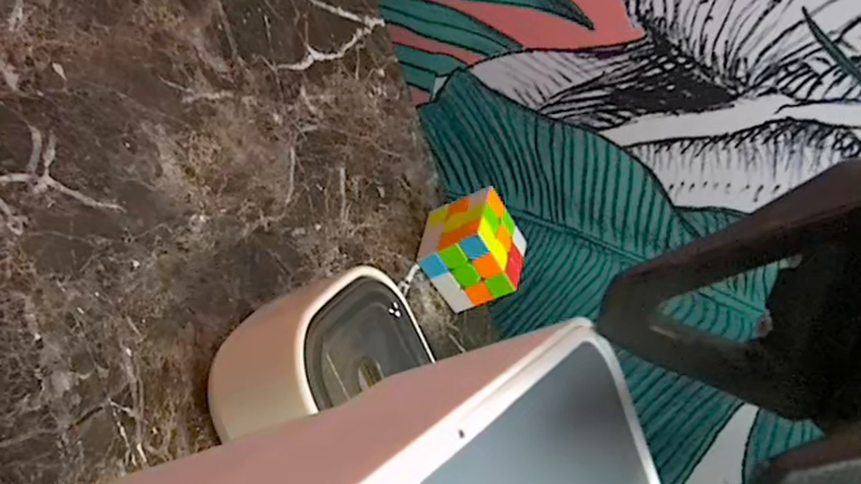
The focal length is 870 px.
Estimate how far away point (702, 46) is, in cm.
65.8
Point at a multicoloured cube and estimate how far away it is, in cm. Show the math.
Location: (472, 256)
Edge pixels: (443, 206), (500, 296)
Size in the image = sqrt((500 - 443)^2 + (296 - 206)^2) = 107 px
True size: about 7.7 cm
Depth = focal length * true size / size in the image = 870 * 7.7 / 107 = 62.6 cm
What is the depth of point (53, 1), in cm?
43.8
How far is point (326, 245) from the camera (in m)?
0.565
